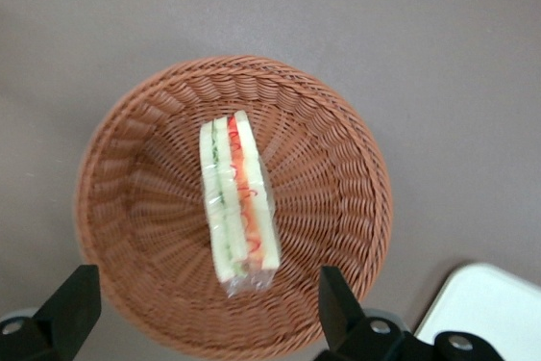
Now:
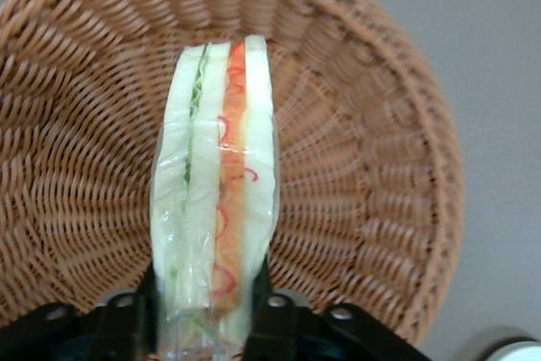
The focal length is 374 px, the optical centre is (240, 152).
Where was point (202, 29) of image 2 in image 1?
[216, 100]
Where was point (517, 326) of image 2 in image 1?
[463, 255]
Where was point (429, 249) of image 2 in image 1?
[374, 210]
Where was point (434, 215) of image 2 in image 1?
[373, 189]
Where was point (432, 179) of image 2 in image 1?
[367, 168]
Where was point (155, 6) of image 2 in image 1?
[187, 95]
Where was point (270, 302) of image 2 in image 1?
on the gripper
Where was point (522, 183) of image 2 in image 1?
[442, 158]
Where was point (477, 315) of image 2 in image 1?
[432, 252]
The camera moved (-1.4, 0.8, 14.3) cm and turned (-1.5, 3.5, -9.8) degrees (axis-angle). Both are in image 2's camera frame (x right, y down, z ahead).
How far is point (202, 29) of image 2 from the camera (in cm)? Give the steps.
Match in image 1: (216, 100)
Lens distortion: small
Corrected for the turn = (216, 100) rotated by (1.5, -3.5, 9.8) degrees = (203, 84)
Parallax in y = 84 - 29 = 55 px
Pixels from centre = 84 - 152 = -68 px
Depth = (focal length * move down - pixels from centre * move ahead) / parallax = (374 * 0.8 - (-68) * 14.3) / 55 = (299.2 - (-972.4)) / 55 = 1271.6 / 55 = 23.1 cm
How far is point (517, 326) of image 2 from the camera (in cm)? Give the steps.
Match in image 1: (463, 255)
Lens distortion: small
Corrected for the turn = (463, 255) rotated by (1.5, -3.5, 9.8) degrees = (413, 274)
Parallax in x = 413 - 517 = -104 px
Pixels from centre = 413 - 240 = 173 px
Depth = (focal length * move right - pixels from centre * move ahead) / parallax = (374 * (-1.4) - 173 * 14.3) / (-104) = (-523.6 - 2473.9) / (-104) = -2997.5 / (-104) = 28.8 cm
